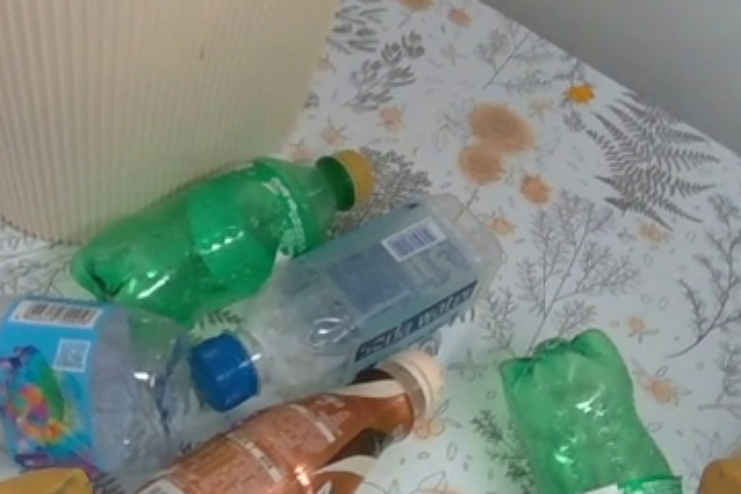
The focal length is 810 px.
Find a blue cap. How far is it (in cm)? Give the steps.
Location: (225, 373)
Edge pixels: (208, 341), (239, 403)
Size in the image = sqrt((239 - 208)**2 + (403 - 341)**2) = 69 px
Real size ~ 3.1 cm
Depth = focal length * real size / size in the image = 810 * 3.1 / 69 = 36.4 cm
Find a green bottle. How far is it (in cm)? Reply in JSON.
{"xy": [608, 490], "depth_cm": 33.7}
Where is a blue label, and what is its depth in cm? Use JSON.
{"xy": [46, 338], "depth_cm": 30.0}
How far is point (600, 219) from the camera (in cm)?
52.3
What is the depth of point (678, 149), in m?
0.591
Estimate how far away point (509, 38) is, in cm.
62.8
